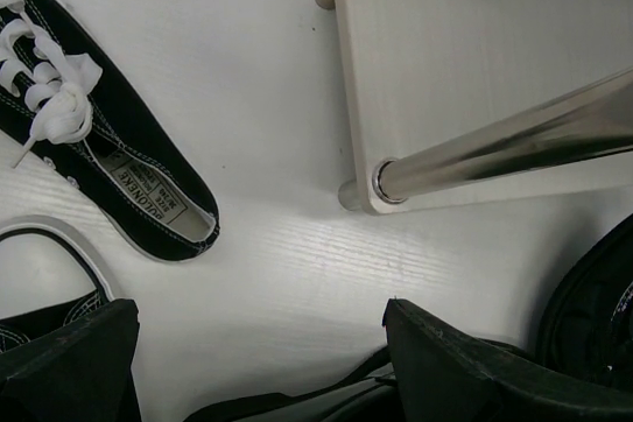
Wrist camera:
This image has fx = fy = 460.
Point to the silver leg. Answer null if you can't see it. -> (532, 140)
